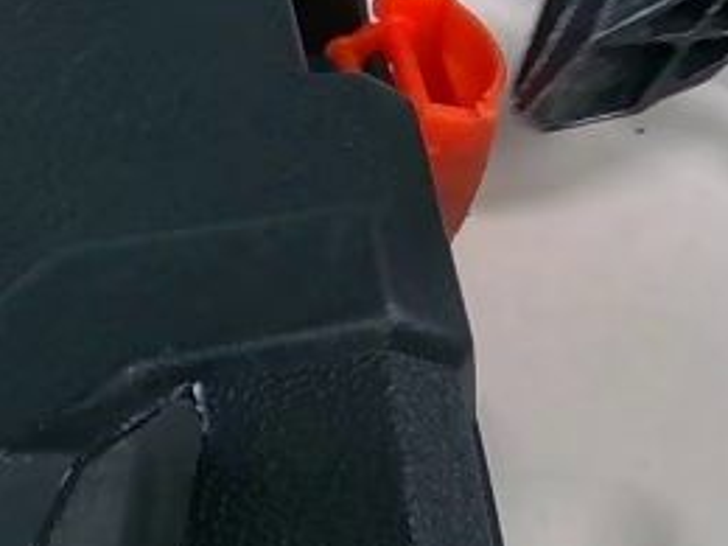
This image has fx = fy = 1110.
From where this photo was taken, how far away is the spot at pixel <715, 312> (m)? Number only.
0.184
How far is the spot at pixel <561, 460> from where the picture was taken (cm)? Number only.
16.8
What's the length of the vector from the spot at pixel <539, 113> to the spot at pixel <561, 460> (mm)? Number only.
56
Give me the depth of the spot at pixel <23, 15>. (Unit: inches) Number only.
5.5
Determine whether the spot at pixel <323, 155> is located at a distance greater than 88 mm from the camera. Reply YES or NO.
YES.
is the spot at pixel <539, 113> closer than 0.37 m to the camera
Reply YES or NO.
YES.
